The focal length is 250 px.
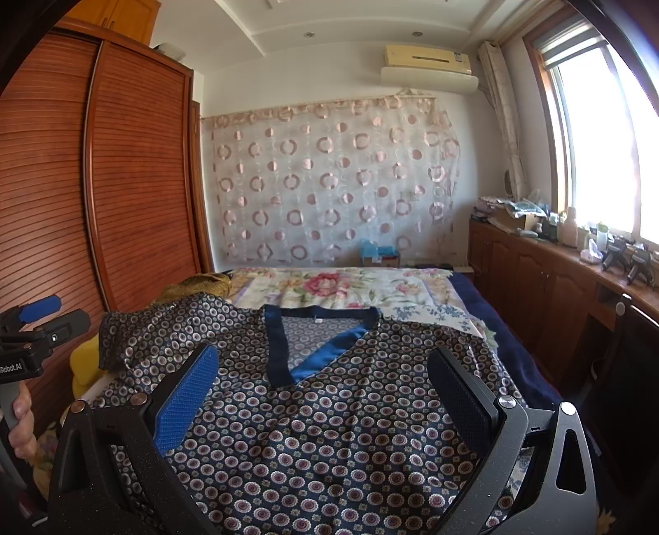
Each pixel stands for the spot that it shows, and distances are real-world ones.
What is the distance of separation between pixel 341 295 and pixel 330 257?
3.573ft

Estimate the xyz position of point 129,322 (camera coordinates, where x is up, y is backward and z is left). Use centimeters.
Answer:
(-9.5, -35.6, 36.0)

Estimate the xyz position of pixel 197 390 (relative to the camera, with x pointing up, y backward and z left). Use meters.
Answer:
(-0.047, -0.083, 0.050)

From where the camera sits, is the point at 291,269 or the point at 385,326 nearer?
the point at 385,326

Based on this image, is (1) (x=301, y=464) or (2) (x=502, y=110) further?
(2) (x=502, y=110)

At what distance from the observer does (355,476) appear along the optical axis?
0.610ft

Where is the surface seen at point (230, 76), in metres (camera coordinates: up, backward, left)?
(1.935, -1.827, 0.929)

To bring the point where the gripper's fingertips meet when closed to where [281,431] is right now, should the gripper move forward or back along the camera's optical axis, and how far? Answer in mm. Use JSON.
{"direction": "forward", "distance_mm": 111}

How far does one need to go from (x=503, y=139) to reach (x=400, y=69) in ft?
3.35

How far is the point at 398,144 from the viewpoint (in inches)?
74.39

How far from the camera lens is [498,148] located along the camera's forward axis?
1.75 metres

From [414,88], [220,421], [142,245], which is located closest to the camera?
[220,421]

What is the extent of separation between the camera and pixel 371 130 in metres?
1.88

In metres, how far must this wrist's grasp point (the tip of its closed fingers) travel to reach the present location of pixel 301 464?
0.18

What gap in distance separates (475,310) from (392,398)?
90.1 cm

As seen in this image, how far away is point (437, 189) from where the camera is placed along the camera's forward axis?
6.395ft

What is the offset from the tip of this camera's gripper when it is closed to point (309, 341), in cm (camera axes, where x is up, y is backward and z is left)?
(-8.7, -30.6, 2.8)

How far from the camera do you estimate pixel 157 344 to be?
13.83 inches

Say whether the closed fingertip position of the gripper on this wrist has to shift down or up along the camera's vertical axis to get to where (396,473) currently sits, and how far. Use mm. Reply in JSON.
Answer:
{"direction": "down", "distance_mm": 157}

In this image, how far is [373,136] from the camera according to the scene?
189.8 centimetres

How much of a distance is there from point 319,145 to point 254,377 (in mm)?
2058

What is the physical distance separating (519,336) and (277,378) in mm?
1612

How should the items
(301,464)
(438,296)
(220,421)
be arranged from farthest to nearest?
(438,296), (220,421), (301,464)

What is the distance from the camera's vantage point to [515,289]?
1313 mm

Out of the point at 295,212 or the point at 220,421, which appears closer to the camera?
the point at 220,421

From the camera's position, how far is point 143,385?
29.0 cm

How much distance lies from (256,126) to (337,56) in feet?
3.30
